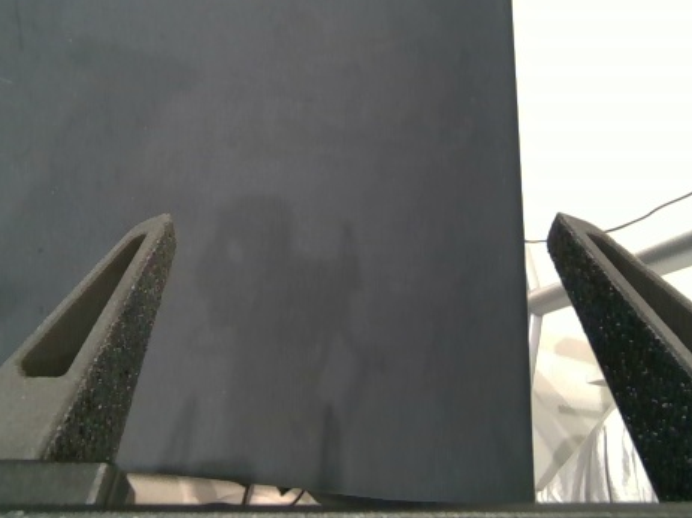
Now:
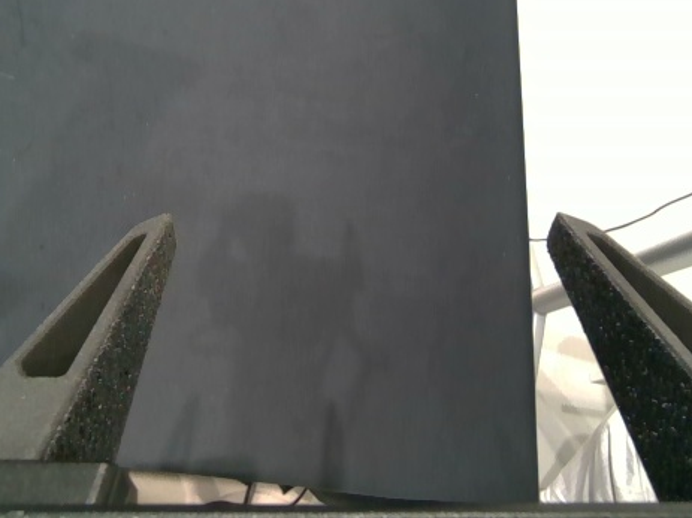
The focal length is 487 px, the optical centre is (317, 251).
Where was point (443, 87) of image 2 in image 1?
[439, 90]
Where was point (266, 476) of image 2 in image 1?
[264, 478]
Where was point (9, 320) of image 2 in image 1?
[8, 323]
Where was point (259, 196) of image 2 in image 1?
[256, 199]
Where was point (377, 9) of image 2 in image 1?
[373, 13]
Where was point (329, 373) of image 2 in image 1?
[326, 375]
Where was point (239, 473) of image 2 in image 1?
[237, 475]
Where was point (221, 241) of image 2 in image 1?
[219, 244]
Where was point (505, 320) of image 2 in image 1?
[502, 321]
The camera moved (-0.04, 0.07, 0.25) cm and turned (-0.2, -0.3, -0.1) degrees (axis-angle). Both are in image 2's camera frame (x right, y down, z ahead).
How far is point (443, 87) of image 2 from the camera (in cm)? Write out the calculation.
Same point in image 1: (439, 90)
Lens distortion: small
With the camera's turn undone = (439, 90) rotated by (0.2, 0.3, 0.1) degrees = (442, 88)
Shift in x = 442 − 443 = -1 px, too small to triangulate
Estimated depth ≈ 50.3 cm
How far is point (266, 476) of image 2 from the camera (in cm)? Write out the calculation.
Same point in image 1: (264, 478)
Lens distortion: small
With the camera's turn undone = (264, 478) rotated by (0.2, 0.3, 0.1) degrees = (266, 476)
Shift in x = 266 − 266 = 0 px, too small to triangulate
Estimated depth ≈ 34.8 cm
